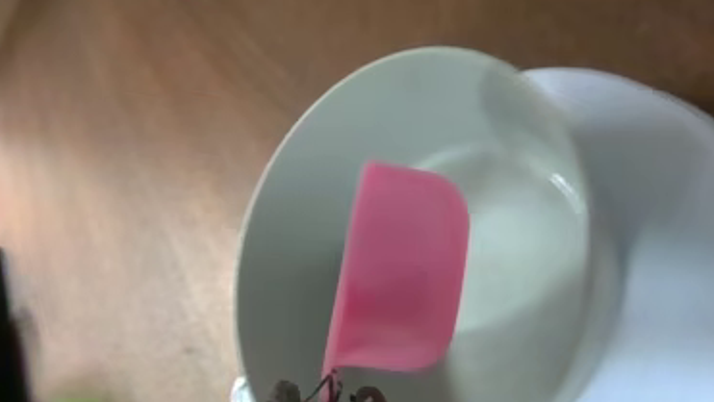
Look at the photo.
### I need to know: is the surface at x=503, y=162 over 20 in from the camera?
No

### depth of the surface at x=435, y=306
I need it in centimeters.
It's roughly 13 cm from the lens.

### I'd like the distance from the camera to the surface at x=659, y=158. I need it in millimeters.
The camera is 169 mm from the surface at x=659, y=158.

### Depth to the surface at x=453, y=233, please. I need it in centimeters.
The surface at x=453, y=233 sits about 13 cm away.

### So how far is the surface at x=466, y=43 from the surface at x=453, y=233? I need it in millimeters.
My estimate is 169 mm.

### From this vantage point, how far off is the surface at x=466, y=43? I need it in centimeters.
Roughly 28 cm.

